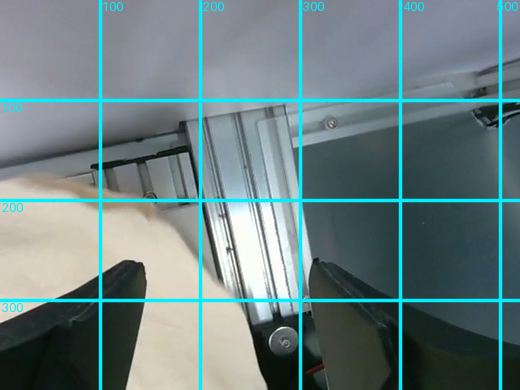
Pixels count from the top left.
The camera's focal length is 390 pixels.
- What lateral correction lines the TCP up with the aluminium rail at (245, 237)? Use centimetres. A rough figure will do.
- That's 2 centimetres right.
